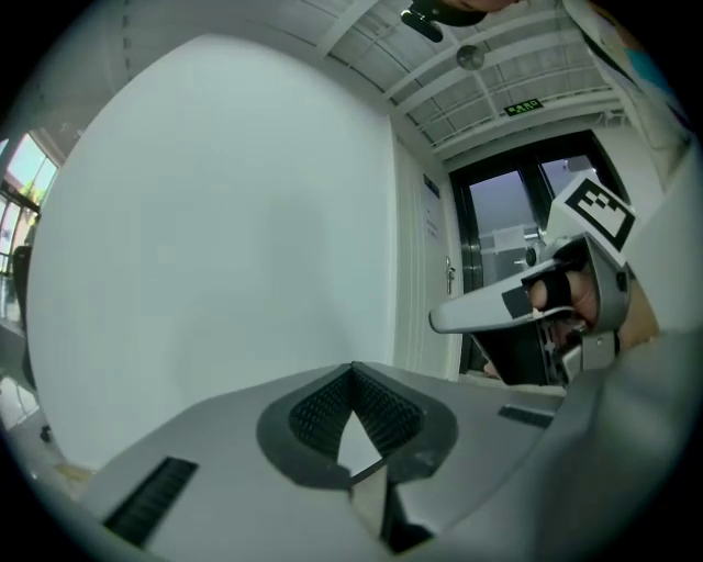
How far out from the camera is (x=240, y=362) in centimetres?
37.3

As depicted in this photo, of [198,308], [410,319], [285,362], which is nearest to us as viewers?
[198,308]

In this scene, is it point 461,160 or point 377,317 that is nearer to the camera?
point 377,317

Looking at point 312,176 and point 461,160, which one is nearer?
point 312,176

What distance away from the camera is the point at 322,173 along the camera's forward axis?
1.887ft

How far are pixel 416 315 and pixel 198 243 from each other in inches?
40.23

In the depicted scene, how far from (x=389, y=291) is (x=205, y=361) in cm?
71.9

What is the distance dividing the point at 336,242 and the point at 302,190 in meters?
0.220

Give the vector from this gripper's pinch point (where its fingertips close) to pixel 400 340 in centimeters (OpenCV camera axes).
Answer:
(24.4, 25.6, 70.1)

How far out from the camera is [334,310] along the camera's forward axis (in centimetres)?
57.0

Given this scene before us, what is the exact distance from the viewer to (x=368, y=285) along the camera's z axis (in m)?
0.680

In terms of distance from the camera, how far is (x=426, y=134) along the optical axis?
1437 mm

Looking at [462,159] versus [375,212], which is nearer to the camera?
[375,212]

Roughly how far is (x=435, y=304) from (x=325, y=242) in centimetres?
91.7

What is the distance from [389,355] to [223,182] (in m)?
0.906

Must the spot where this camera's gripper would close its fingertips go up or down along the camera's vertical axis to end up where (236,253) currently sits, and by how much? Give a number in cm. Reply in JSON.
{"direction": "up", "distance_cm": 12.9}

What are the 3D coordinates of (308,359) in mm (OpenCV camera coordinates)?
(-139, 252, 494)

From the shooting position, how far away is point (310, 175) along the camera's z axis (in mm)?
543

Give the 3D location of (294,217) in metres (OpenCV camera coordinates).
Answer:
(-0.183, -0.205, 0.501)

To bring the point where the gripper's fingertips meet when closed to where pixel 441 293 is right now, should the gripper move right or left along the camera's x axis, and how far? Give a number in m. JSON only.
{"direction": "right", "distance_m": 0.668}

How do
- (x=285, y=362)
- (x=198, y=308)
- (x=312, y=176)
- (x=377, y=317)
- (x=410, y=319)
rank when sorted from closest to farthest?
(x=198, y=308)
(x=285, y=362)
(x=312, y=176)
(x=377, y=317)
(x=410, y=319)

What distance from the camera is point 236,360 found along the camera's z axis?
0.368 meters

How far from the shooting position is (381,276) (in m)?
0.734

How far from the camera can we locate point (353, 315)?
2.033 feet

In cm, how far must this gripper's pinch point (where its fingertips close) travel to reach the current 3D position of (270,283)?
41.3

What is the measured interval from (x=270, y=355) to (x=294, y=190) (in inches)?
20.77

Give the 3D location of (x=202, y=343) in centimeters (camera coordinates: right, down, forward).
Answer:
(-37.5, 15.6, 32.1)
